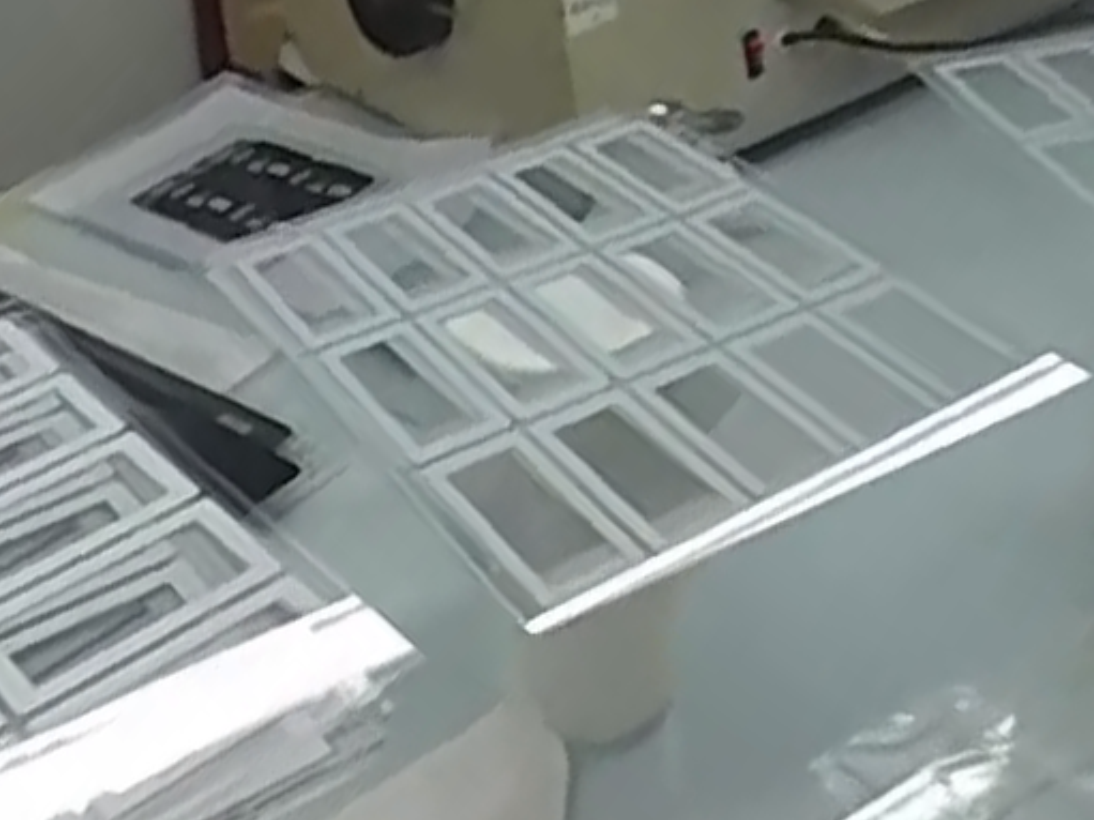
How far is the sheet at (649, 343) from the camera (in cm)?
61.9
